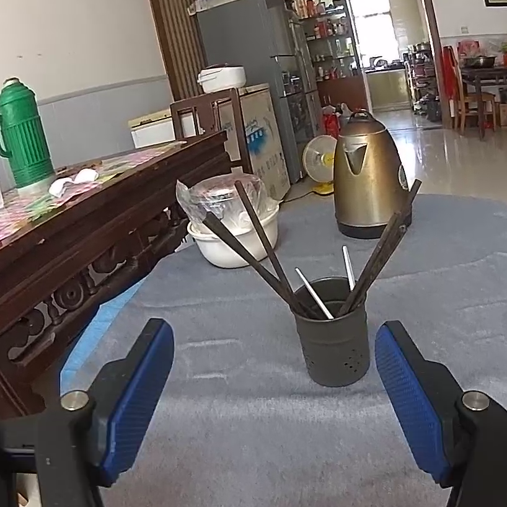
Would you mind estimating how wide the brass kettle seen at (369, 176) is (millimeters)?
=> 133 mm
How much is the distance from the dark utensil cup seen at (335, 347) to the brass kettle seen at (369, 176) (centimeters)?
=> Somewhere around 38.3 cm.
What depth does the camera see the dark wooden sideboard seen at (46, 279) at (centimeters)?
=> About 55.1 cm.
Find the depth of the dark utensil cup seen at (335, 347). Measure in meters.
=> That's 0.362 m.
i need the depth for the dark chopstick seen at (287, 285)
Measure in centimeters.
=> The camera is 37.5 cm from the dark chopstick seen at (287, 285).
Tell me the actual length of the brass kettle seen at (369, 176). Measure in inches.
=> 9.2 in.
